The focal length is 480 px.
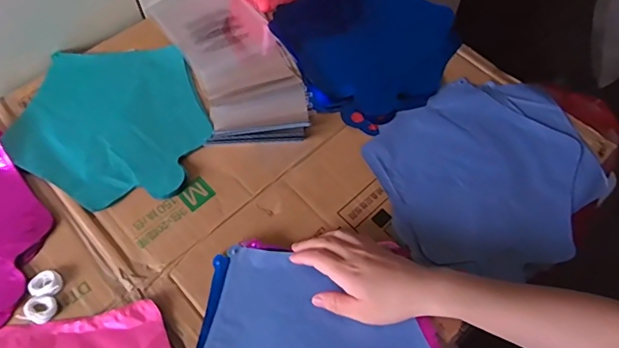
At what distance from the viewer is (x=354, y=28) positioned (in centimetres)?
68.0

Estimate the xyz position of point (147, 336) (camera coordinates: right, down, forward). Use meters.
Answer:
(-0.154, 0.154, 0.457)

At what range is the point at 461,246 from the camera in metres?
0.521

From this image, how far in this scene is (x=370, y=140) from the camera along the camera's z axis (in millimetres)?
577

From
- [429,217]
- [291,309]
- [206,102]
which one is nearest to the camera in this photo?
[291,309]

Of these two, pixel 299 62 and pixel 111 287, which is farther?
pixel 299 62

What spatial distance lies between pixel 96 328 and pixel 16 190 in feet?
0.637

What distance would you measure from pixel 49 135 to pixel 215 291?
28.7cm

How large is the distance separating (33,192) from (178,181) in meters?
0.162

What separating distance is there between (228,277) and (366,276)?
0.470ft

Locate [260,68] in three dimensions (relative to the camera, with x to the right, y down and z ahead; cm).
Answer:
(-6.4, -13.9, 62.6)

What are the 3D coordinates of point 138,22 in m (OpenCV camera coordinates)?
(-0.245, -0.217, 0.687)

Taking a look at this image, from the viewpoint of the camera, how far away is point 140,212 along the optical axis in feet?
1.724

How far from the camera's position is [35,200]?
53.3 cm

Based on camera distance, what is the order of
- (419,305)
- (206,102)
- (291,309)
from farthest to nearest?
(206,102)
(291,309)
(419,305)

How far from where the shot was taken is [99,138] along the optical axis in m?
0.573

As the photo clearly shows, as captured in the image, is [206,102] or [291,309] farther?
[206,102]

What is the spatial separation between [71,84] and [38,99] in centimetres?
4.4

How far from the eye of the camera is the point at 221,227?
518 mm

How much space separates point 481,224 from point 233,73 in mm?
360

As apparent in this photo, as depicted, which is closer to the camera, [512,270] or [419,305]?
[419,305]

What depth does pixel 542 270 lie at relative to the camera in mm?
508

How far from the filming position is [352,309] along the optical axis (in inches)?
17.29
